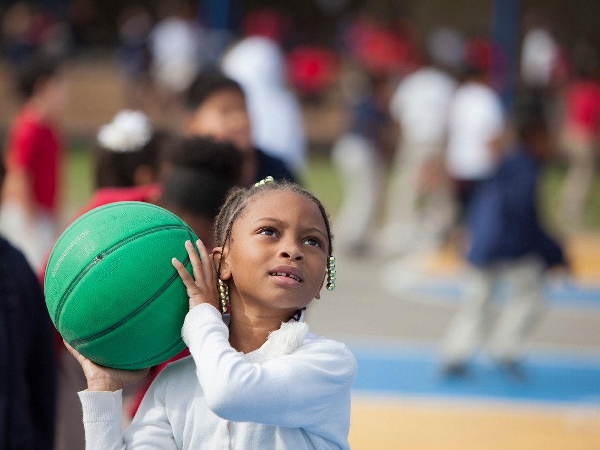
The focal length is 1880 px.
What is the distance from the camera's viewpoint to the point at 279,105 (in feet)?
54.1

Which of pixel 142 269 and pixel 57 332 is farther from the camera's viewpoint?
pixel 57 332

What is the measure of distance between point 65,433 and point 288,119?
30.5 feet

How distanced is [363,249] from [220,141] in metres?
17.0

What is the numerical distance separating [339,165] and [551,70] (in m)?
5.36

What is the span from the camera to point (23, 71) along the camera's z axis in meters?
15.9

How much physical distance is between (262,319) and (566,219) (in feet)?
84.7

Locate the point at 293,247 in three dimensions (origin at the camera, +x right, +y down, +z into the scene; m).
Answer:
(-0.02, 0.06, 4.53)

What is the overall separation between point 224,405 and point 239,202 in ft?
2.75

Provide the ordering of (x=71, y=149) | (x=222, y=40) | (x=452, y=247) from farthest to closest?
(x=71, y=149), (x=222, y=40), (x=452, y=247)

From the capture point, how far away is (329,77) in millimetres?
44185

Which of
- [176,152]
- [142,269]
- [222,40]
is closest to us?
[142,269]

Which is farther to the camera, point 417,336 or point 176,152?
point 417,336

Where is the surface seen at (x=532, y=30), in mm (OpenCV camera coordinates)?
(5451, -4544, 43947)

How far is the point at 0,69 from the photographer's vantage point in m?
43.2

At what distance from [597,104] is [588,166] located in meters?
2.04

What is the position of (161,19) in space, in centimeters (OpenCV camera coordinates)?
(-337, -502, 4589)

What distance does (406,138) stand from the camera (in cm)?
2723

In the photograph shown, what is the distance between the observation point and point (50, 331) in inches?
265

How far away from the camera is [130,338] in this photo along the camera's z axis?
4.58 metres

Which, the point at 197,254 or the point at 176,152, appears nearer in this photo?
the point at 197,254

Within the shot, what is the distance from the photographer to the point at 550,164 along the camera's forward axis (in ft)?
139

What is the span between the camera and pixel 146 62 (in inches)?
1551
